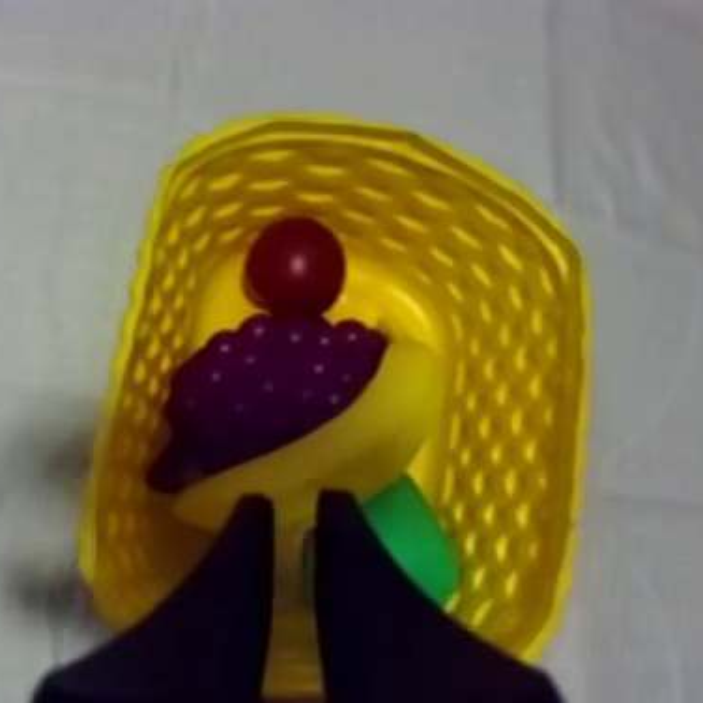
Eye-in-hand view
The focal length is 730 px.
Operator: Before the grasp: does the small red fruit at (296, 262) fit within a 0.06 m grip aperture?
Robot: Yes
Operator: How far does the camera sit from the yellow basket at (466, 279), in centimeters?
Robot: 34.6 cm
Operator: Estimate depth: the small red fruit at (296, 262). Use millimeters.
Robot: 320 mm
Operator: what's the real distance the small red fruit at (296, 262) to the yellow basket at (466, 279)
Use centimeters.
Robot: 8.5 cm
